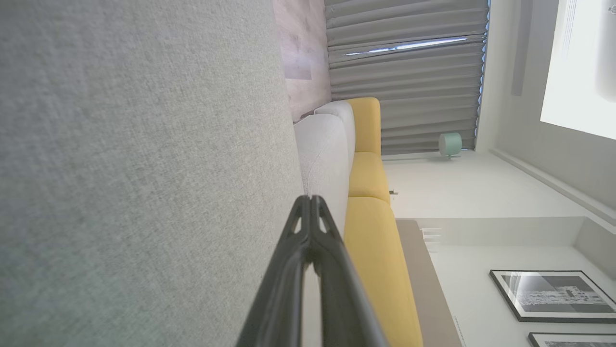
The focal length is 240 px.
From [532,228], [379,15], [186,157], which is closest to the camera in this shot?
[186,157]

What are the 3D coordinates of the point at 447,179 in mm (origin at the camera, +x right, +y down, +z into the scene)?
(1551, -44, 2585)

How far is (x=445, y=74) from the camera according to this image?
3.12 metres

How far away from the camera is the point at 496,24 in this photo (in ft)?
9.02

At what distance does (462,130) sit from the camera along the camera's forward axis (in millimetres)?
3357

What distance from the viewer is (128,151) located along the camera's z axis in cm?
11.0

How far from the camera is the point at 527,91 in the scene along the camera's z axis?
2583 millimetres

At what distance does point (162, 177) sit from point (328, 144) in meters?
0.87

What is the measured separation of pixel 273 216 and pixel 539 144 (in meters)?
3.41

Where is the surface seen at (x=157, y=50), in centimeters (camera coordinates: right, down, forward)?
(-8.3, -7.3, 12.6)

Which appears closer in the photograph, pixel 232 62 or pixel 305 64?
pixel 232 62

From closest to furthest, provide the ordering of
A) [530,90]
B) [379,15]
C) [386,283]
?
[386,283]
[530,90]
[379,15]

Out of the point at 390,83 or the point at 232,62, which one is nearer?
the point at 232,62

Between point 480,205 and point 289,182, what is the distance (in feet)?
7.53

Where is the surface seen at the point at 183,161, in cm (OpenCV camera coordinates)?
(-7.5, -1.3, 14.1)

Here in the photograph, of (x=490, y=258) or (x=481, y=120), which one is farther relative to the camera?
(x=481, y=120)

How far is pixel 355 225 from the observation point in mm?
1414

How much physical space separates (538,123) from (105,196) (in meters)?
3.56

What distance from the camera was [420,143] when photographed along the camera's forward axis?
3.54 meters

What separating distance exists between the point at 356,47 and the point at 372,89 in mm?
593

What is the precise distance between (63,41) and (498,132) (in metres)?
4.21

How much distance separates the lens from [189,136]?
14.6 cm

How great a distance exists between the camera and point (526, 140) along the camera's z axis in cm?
264.6
